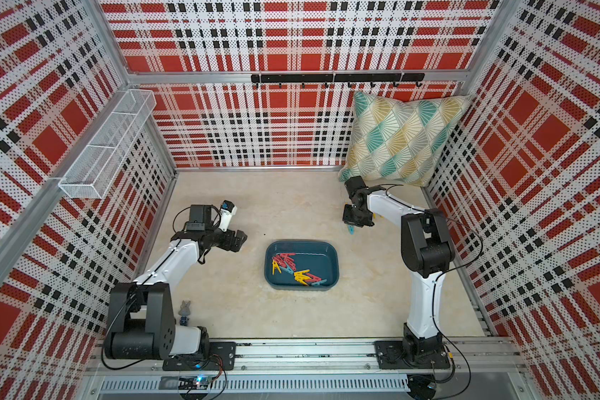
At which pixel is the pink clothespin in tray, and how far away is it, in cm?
(283, 259), 93.4 cm
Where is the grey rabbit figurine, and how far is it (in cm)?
(184, 311), 81.4 cm
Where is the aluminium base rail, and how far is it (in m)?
(278, 371), 0.735 m
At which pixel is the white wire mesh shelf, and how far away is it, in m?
(93, 172), 0.705 m
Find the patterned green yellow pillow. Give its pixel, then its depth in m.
(394, 141), 0.964 m
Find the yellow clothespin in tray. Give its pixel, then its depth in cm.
(300, 276), 89.7 cm
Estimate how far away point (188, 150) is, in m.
1.215
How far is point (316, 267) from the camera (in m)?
0.923
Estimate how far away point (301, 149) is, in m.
1.236
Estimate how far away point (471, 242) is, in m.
0.947
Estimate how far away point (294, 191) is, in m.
1.154
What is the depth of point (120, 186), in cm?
89.6
